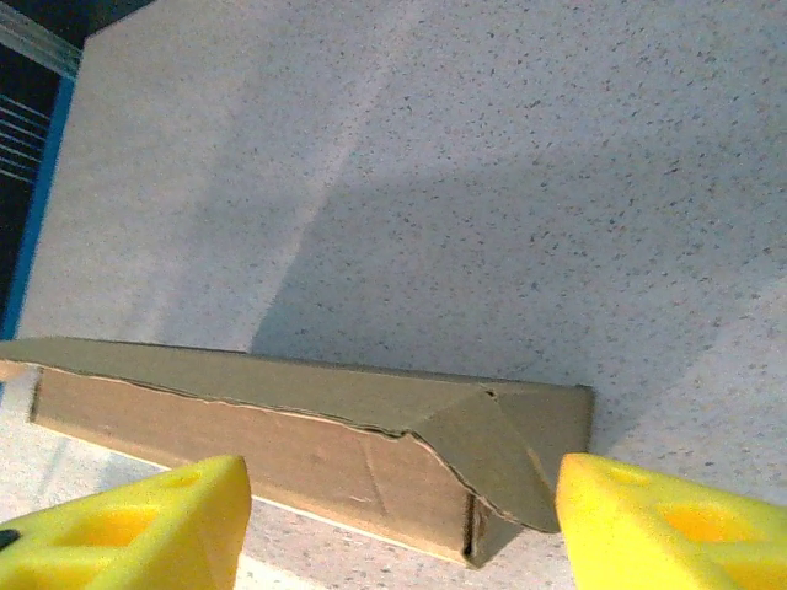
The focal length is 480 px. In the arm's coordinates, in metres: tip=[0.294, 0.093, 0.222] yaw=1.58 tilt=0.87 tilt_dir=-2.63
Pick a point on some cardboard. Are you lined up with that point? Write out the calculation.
Cardboard: pixel (353, 454)
Spot straight below the gripper: (486, 465)
Error right in the picture ≈ -0.049 m
Error up in the picture ≈ 0.002 m
Picture right, in the arm's axes = (cos(yaw), sin(yaw)) = (cos(1.58), sin(1.58)) = (-0.009, 1.000)
Picture up, in the arm's axes = (-sin(yaw), cos(yaw)) = (-1.000, -0.009)
Move = error right × picture right + error up × picture up = -0.049 × (-0.009, 1.000) + 0.002 × (-1.000, -0.009) = (-0.002, -0.049) m
New position = tip + move = (0.294, 0.093) + (-0.002, -0.049) = (0.292, 0.044) m
Distance to move = √((-0.002)² + (-0.049)²) = 0.049 m
Lined up (within 0.02 m)? 0.049 ≥ 0.02, so no
